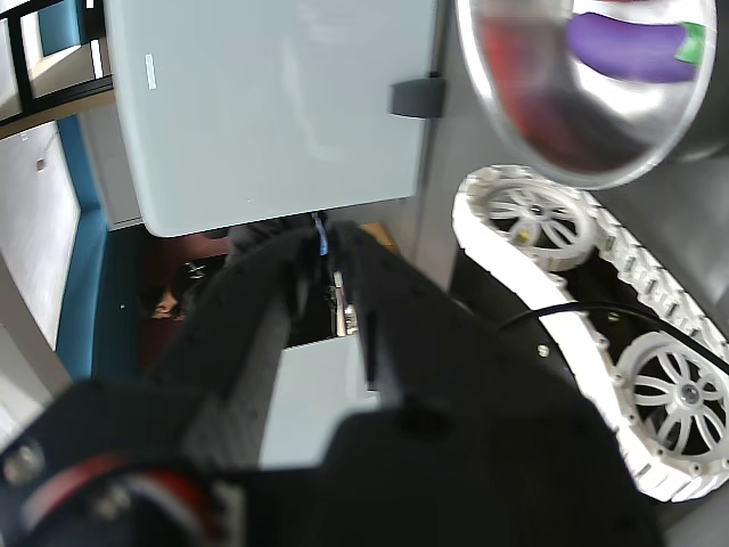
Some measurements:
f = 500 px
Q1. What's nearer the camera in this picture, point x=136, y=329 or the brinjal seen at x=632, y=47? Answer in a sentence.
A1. It looks like the brinjal seen at x=632, y=47 is nearer.

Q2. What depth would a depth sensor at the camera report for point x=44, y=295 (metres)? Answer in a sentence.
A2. I'd say 3.46 metres.

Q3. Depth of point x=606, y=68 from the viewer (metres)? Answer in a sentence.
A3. It's about 0.26 metres away.

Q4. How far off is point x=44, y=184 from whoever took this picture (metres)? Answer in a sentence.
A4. Point x=44, y=184 sits about 3.41 metres away.

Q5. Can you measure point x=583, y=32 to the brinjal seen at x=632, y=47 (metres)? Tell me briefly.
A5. Around 0.04 metres.

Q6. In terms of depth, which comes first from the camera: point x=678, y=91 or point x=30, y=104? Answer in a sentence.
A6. I'd say point x=678, y=91.

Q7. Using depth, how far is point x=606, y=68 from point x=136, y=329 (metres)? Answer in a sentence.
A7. It comes to 4.19 metres.

